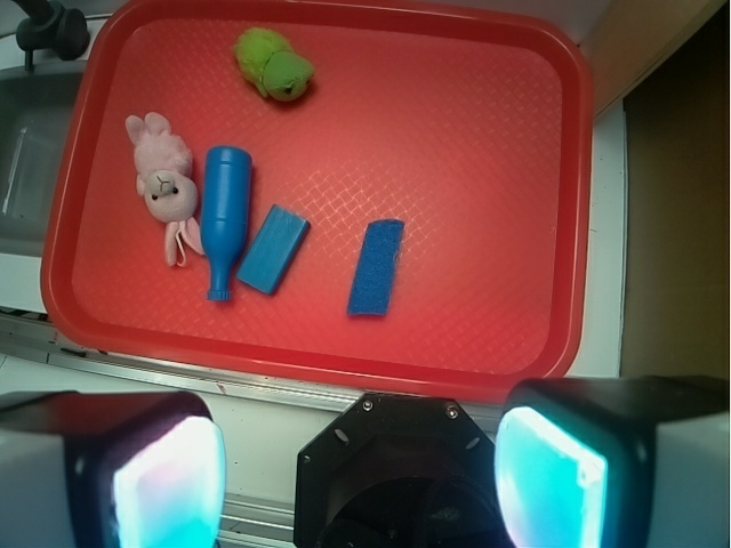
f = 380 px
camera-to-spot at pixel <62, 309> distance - 283 millimeters
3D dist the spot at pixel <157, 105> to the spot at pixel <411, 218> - 232 millimeters
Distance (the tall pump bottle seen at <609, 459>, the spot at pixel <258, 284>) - not in frame
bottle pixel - <226, 217>
